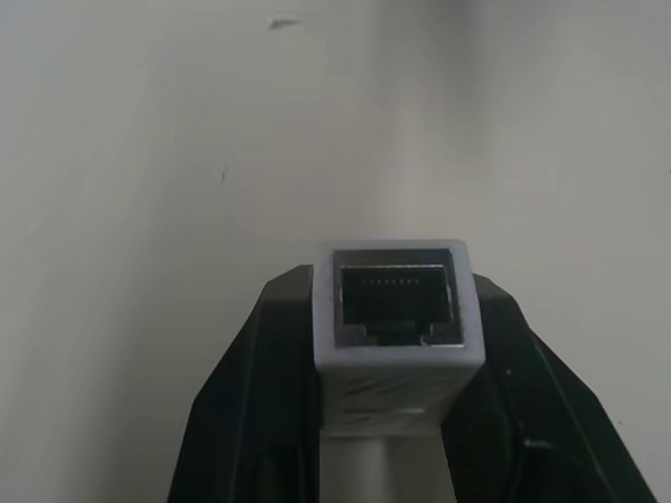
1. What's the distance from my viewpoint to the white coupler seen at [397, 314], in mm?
70
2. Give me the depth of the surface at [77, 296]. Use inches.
4.1
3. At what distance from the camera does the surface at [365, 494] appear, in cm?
8.8
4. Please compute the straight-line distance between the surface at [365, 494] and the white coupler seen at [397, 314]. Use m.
0.036
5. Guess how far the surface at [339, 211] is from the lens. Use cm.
11.6
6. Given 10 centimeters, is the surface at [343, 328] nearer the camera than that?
yes
